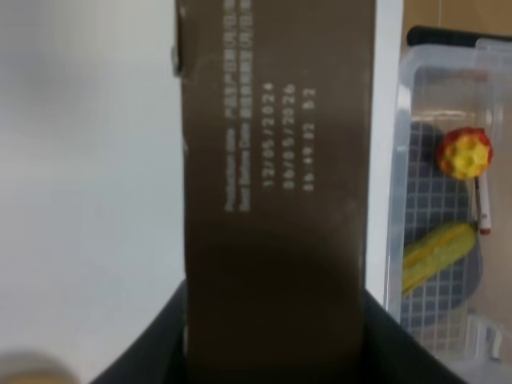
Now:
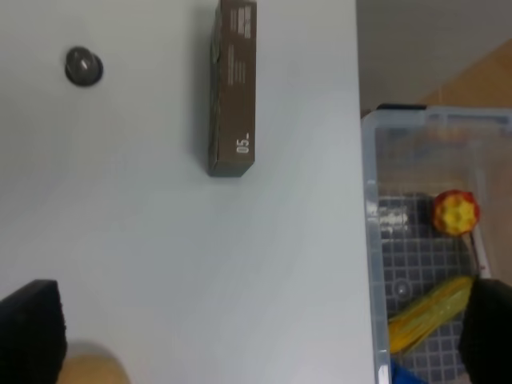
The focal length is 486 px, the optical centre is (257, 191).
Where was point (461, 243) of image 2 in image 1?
[462, 184]
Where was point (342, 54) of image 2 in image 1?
out of view
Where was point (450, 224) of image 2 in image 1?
[459, 168]
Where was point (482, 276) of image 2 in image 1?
[482, 225]
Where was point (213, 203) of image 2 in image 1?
hidden
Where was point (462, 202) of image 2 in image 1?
[477, 144]
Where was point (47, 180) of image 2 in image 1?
out of view
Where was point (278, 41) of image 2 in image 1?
out of view
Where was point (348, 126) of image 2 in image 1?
[384, 64]
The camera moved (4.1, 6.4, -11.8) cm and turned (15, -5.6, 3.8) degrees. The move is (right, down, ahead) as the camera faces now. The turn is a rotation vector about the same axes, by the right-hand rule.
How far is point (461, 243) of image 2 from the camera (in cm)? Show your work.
Match in image 1: (462, 184)
Lens distortion: small
Corrected for the turn = (462, 184) rotated by (-15, 5.6, -3.8) degrees = (531, 300)
Parallax in x = 531 − 461 = 70 px
Pixels from centre = 531 − 257 = 274 px
Depth = (focal length × move right − pixels from centre × move ahead) ÷ parallax = (486 × 4.1 − 274 × (-11.8)) ÷ 70 = (1992.6 − (-3233.2)) ÷ 70 = 5225.8 ÷ 70 = 74.7 cm
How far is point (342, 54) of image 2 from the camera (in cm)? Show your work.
Match in image 1: out of view, so can't triangulate
Estimated depth ≈ 52.1 cm
